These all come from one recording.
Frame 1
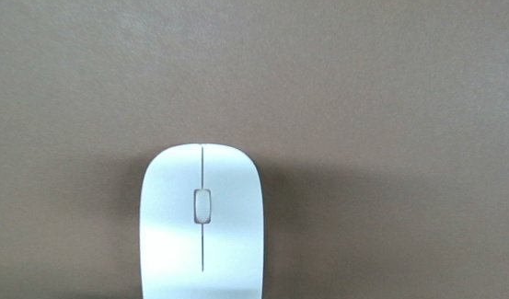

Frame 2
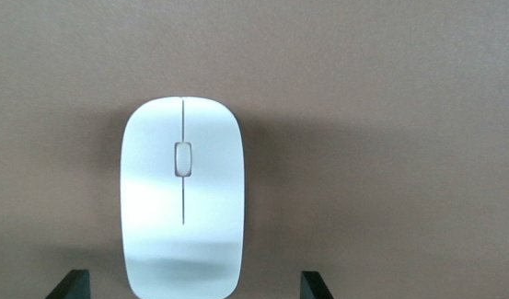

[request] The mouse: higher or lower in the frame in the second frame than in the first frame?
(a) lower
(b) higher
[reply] b
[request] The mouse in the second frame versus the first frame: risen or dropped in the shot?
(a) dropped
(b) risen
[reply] b
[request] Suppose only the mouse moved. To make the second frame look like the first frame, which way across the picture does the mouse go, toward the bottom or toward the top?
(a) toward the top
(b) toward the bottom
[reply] b
